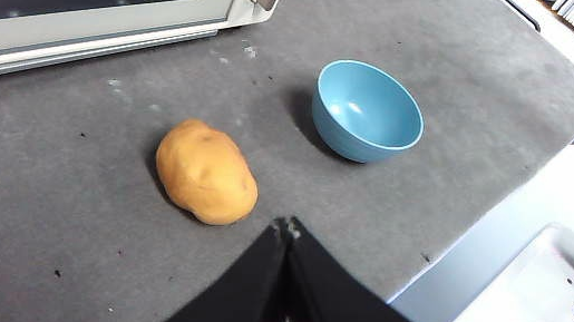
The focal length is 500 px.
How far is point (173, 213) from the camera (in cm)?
41.1
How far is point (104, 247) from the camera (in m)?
0.370
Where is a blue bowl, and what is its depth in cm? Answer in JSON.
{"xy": [368, 119], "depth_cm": 56.9}
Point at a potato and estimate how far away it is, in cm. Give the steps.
Pixel: (204, 173)
Opposite edges: (180, 124), (229, 221)
Size in the image = sqrt((229 - 180)^2 + (221 - 124)^2) = 109 px
True size: about 8.8 cm
Distance from the camera = focal length * true size / size in the image = 500 * 8.8 / 109 = 40.4 cm
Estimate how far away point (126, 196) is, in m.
0.404
